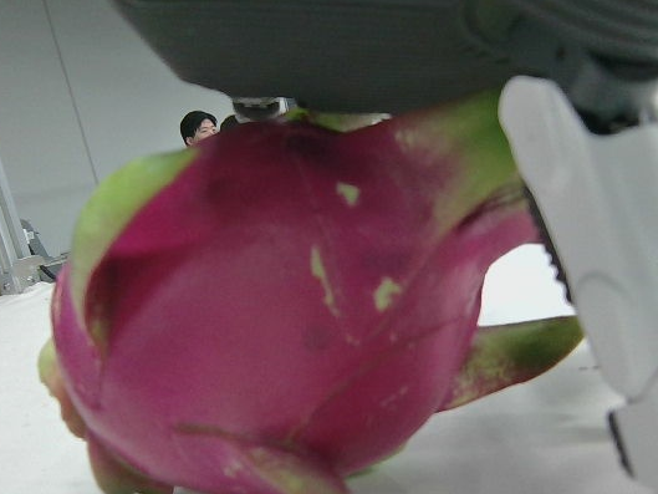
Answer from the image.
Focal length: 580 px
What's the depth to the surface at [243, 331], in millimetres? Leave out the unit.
105

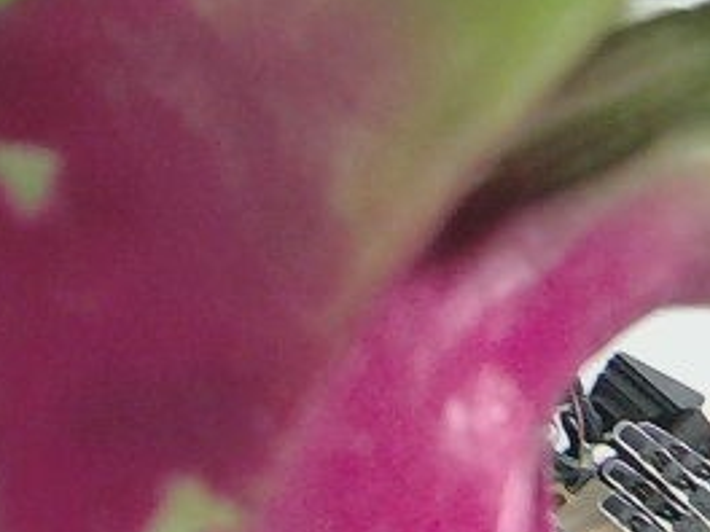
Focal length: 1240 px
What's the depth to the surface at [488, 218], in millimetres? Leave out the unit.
102

